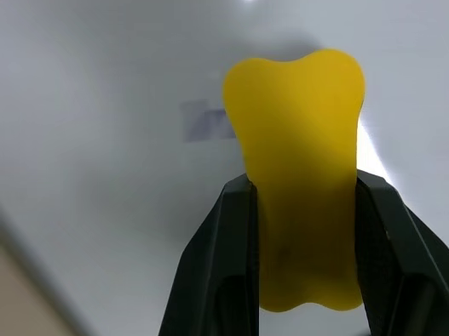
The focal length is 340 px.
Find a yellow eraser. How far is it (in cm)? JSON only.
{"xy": [294, 110], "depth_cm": 8.2}
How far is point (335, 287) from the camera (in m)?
0.09
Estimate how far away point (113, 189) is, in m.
0.12
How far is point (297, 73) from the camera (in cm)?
8.1
